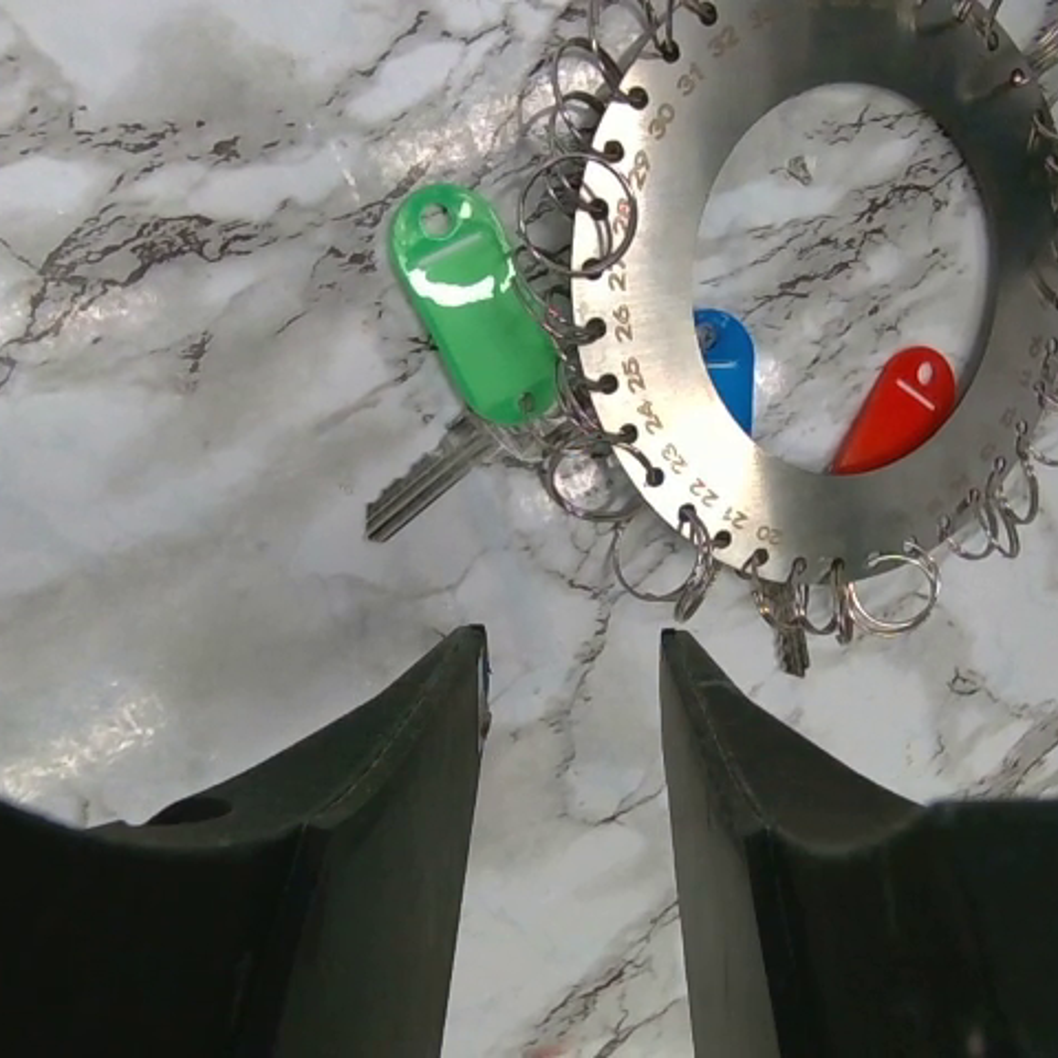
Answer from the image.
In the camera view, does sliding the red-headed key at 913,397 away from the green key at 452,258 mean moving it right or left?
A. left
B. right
B
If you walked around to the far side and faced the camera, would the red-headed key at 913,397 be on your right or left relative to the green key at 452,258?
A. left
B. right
A
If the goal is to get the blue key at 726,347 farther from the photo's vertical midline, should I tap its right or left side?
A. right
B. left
B
